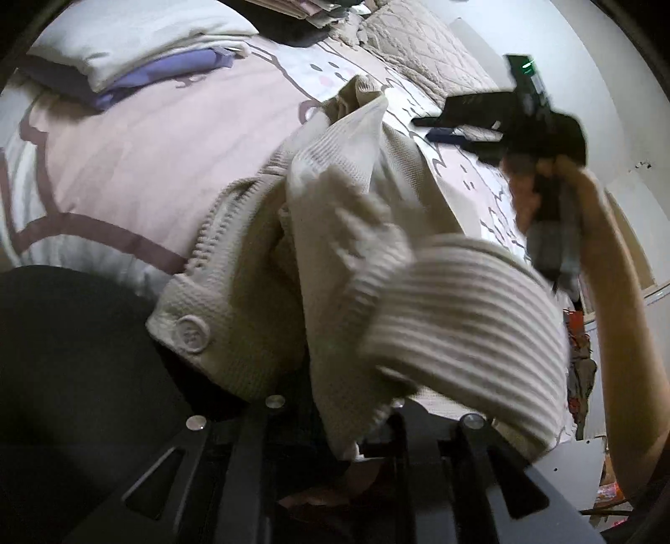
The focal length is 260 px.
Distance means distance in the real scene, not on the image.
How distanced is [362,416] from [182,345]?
0.228ft

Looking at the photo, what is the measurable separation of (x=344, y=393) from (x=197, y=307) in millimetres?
62

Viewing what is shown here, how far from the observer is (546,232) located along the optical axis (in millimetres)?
130

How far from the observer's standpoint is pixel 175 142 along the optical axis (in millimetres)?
123

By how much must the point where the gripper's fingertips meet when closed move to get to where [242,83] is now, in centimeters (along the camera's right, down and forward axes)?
(-8.8, -23.5, 5.2)

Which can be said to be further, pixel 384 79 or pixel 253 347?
pixel 384 79

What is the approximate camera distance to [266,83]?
20.7 centimetres

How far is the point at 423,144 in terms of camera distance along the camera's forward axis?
0.398m

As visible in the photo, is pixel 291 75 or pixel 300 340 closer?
pixel 300 340

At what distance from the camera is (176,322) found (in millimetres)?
85

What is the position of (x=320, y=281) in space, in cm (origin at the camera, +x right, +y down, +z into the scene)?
(-0.4, -0.2, 8.3)

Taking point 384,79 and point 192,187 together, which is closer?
point 192,187

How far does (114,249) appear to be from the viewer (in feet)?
0.319

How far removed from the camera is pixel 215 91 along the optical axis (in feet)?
0.515

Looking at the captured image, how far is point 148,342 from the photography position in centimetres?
10.0

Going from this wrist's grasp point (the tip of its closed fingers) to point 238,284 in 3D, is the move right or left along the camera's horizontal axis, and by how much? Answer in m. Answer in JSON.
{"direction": "left", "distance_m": 0.037}

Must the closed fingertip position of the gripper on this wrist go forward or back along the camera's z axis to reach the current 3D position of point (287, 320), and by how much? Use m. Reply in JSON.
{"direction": "back", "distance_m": 0.021}

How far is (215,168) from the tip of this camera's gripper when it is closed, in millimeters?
131

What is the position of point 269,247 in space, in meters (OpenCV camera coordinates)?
(-0.027, -0.017, 0.109)

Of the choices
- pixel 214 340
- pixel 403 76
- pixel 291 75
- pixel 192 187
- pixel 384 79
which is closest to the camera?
pixel 214 340

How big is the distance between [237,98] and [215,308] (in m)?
0.195

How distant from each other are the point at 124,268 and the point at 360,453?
0.446 feet

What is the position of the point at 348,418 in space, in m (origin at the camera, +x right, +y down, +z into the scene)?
(0.005, 0.041, 0.072)

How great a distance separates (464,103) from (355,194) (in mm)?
169

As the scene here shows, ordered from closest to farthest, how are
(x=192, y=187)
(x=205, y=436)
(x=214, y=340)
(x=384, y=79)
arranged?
(x=205, y=436)
(x=214, y=340)
(x=192, y=187)
(x=384, y=79)

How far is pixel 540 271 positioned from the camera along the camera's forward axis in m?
0.133

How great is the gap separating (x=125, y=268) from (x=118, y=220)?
0.089 feet
